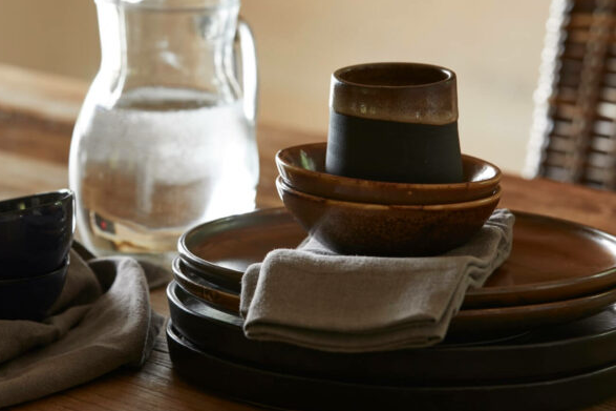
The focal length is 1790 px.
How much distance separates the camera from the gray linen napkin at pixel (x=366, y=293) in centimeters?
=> about 110.5cm
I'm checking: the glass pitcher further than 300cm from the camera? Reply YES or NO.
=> NO
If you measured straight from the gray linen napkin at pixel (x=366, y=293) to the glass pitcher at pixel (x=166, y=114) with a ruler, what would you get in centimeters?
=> about 37.2cm
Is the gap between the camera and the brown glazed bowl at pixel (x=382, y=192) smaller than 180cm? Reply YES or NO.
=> YES
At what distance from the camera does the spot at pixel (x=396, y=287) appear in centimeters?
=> about 110.5cm
